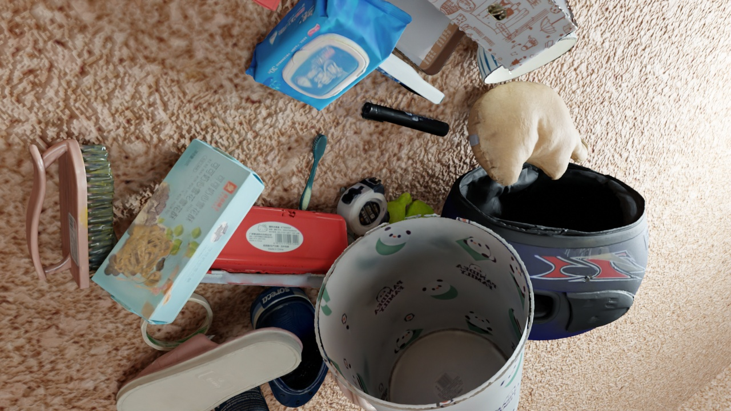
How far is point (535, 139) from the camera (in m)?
0.682
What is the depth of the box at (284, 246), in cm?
63.3
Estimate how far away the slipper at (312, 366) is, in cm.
73.6
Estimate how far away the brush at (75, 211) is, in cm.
49.5
